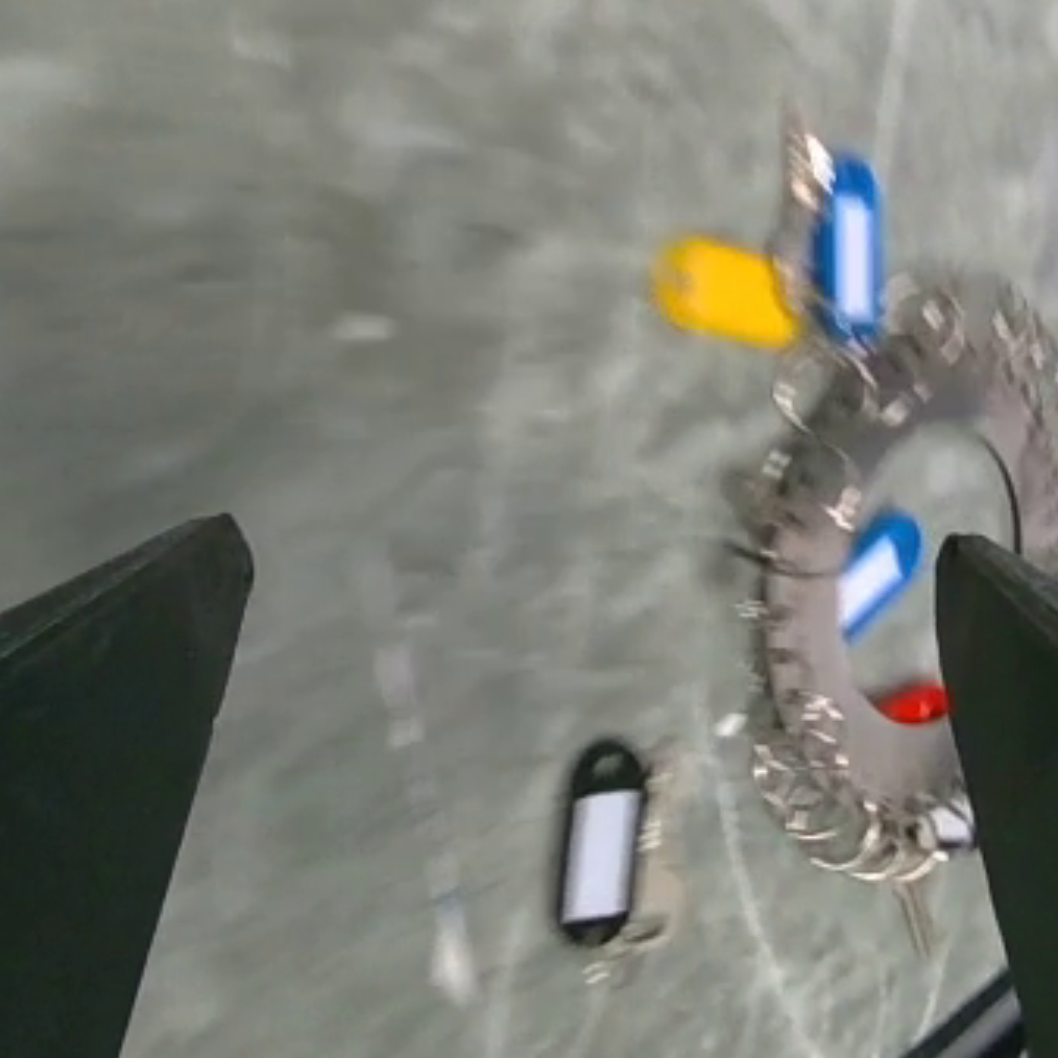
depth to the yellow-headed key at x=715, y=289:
0.292 meters
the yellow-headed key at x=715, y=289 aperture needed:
0.022 meters
